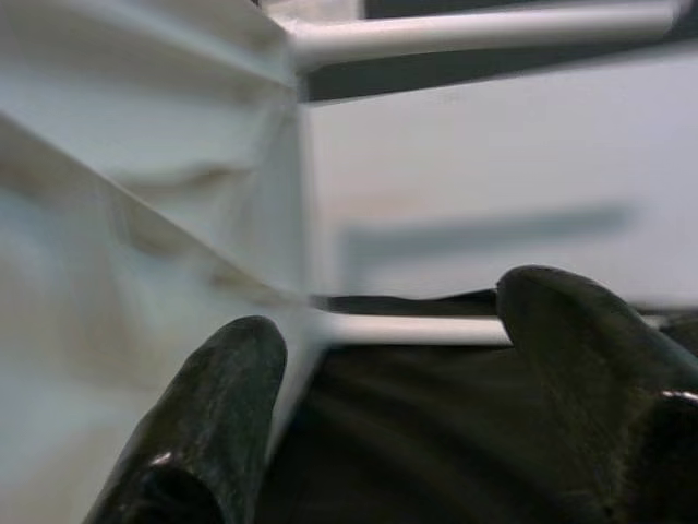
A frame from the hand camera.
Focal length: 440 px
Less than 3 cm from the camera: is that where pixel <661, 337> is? nope
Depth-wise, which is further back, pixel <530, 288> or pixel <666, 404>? pixel <530, 288>
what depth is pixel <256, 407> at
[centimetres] 7.4
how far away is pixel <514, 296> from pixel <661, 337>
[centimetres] 3.4
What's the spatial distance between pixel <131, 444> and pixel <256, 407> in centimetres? 2.0
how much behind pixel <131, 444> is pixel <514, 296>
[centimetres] 3.7
